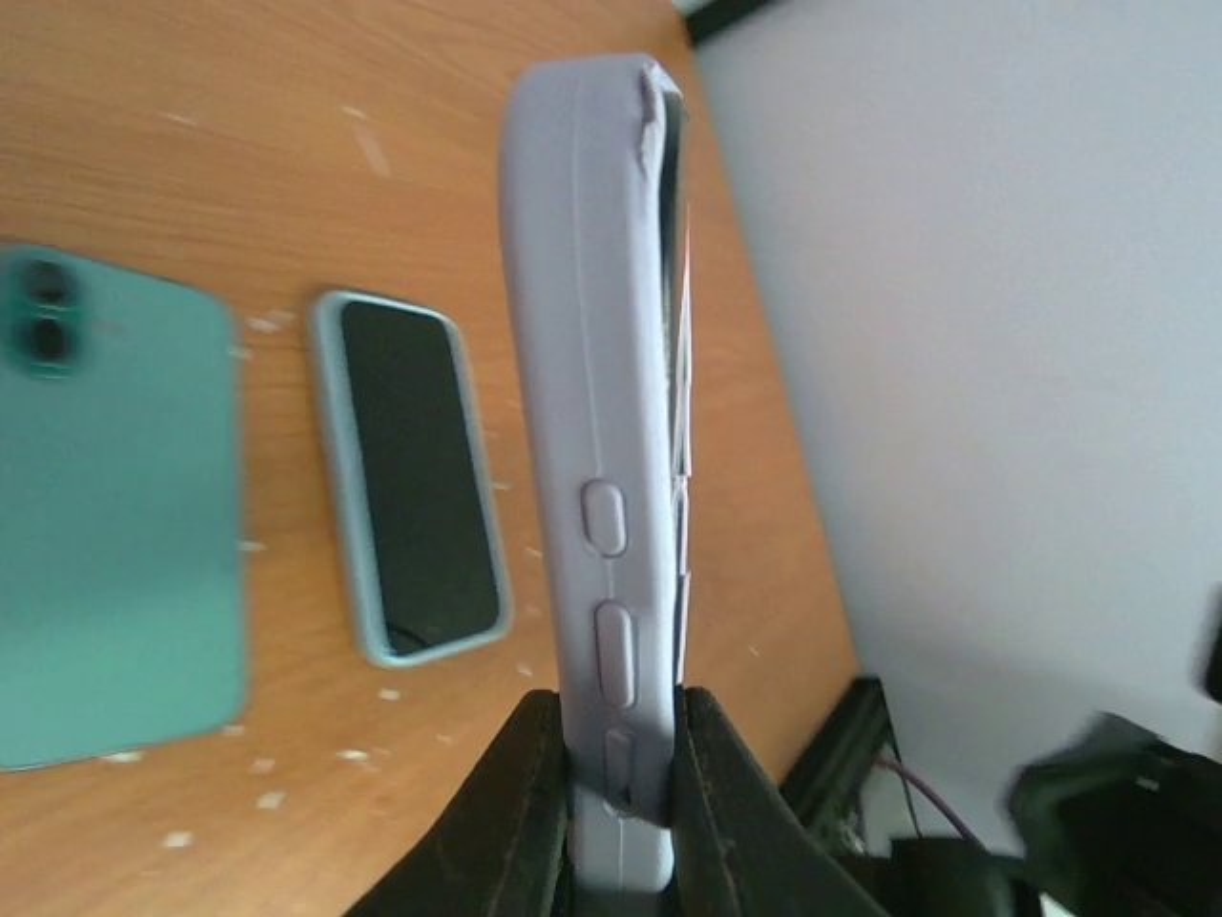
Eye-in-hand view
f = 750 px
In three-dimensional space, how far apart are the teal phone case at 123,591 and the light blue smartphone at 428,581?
about 11.2 cm
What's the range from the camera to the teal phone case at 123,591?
about 21.5 cm
